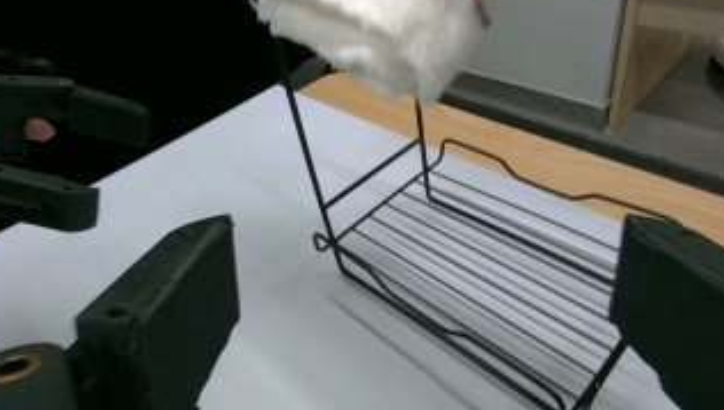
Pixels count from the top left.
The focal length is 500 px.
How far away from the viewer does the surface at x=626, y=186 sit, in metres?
It's 0.43 metres away.
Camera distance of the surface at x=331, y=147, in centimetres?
Roughly 52 centimetres from the viewpoint.
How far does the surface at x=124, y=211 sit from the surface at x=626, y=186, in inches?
Around 19 inches.
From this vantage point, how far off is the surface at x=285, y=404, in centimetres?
Around 31 centimetres.
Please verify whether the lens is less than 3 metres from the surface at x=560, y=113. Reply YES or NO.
YES
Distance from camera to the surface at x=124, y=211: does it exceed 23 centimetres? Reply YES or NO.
YES
